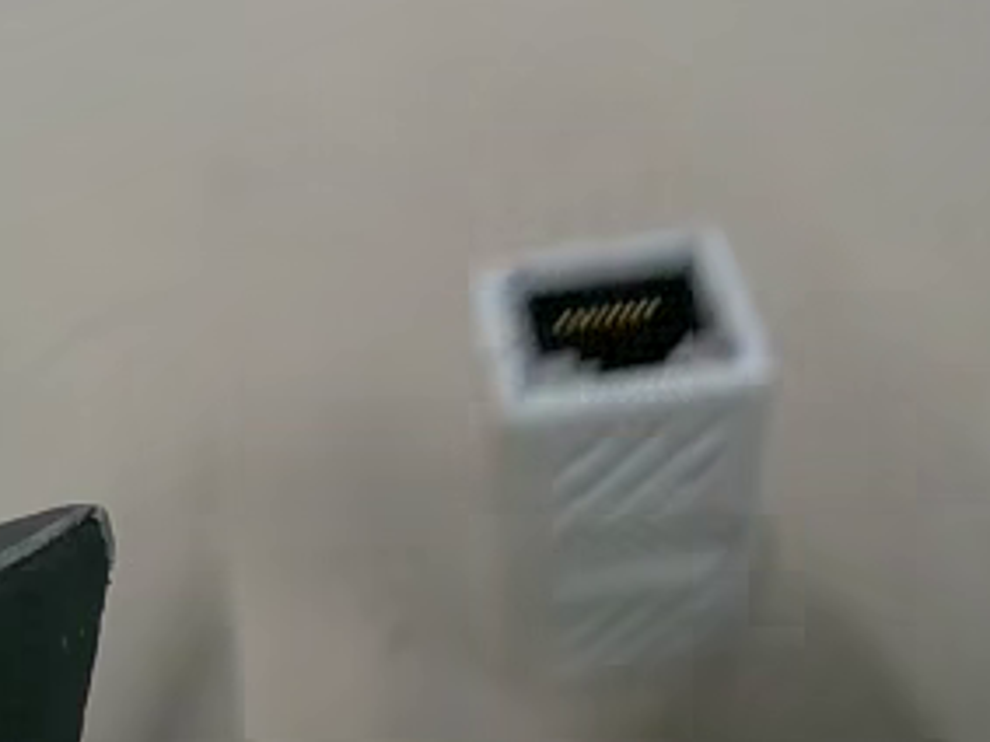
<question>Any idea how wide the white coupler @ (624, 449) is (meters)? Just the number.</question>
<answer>0.019</answer>
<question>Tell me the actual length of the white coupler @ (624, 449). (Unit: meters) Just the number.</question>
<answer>0.034</answer>
